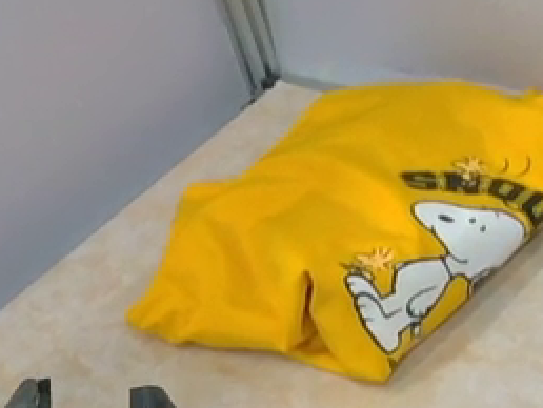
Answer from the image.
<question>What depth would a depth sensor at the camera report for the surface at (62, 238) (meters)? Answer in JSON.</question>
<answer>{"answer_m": 0.833}</answer>
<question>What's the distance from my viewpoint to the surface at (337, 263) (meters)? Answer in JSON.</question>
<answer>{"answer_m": 0.539}</answer>
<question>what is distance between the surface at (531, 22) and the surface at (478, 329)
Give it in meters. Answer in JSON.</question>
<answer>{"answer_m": 0.263}</answer>
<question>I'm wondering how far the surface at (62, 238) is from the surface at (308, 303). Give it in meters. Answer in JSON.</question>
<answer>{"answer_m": 0.374}</answer>
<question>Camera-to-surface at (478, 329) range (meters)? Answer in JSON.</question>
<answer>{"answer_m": 0.574}</answer>
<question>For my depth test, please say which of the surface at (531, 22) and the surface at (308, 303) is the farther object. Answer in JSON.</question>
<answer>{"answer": "surface at (531, 22)"}</answer>
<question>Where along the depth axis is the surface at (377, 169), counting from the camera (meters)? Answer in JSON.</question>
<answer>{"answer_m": 0.639}</answer>
